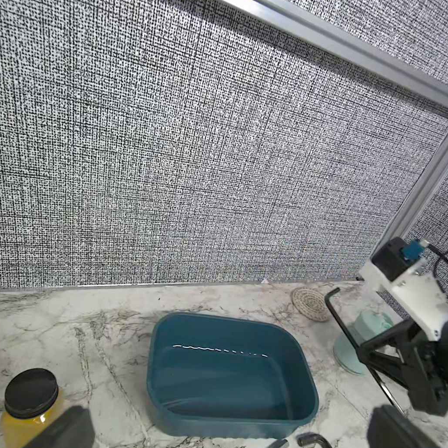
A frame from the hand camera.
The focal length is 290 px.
| the yellow jar seen at (34, 401) side relative to gripper (left/right) | Left. |
| forward gap from fingertips along the tool axis to the yellow jar seen at (34, 401) | 12.1 centimeters. |
